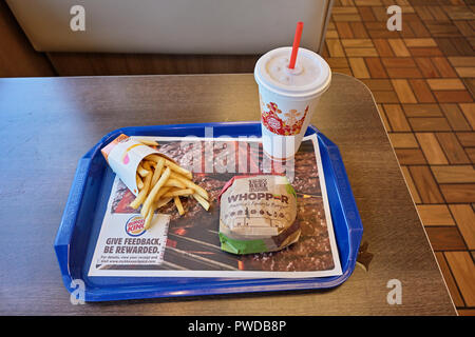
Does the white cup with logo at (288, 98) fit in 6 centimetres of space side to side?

No.

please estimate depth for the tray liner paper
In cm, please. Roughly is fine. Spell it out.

Fifty centimetres.

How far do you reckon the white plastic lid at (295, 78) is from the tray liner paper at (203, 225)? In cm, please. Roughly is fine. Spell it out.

Twenty-three centimetres.

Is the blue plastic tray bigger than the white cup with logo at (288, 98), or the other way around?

The blue plastic tray.

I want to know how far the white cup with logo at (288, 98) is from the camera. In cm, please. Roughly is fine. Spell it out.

Forty-six centimetres.

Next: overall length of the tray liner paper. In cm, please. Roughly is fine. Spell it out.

Thirty centimetres.

